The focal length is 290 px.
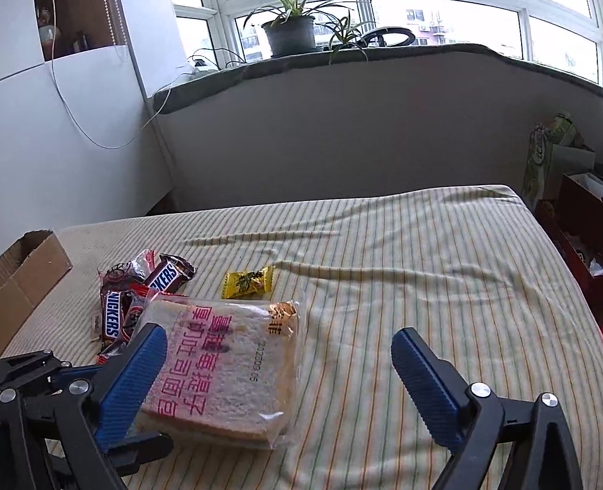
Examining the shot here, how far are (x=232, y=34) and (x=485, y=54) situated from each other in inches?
47.51

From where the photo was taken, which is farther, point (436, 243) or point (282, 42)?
point (282, 42)

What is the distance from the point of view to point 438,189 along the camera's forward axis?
32.0 centimetres

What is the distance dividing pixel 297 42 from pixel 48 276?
75.8 centimetres

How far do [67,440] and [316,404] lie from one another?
5.62 inches

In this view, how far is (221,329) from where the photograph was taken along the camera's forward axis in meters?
0.153

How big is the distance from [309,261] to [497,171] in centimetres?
69.2

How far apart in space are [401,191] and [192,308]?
2.246ft

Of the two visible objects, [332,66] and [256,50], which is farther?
[256,50]

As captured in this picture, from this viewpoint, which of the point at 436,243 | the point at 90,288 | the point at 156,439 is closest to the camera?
the point at 156,439

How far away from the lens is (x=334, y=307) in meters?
0.218

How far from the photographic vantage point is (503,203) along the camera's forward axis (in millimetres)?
282

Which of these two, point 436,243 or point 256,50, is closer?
point 436,243

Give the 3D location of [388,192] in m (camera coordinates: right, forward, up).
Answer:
(0.236, 0.743, 0.140)

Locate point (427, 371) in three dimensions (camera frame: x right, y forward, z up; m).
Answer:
(0.042, 0.082, -0.041)

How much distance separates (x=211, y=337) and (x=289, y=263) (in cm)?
12.8

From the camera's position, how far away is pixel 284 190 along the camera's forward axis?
0.801 m

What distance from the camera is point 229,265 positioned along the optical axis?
0.282 meters

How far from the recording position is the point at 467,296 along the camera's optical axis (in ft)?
0.654

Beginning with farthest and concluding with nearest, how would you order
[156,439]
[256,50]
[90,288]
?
[256,50]
[90,288]
[156,439]

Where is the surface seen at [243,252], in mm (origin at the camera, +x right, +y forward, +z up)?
(-61, 295, -8)

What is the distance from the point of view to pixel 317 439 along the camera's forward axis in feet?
0.444

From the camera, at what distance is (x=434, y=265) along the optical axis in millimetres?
233
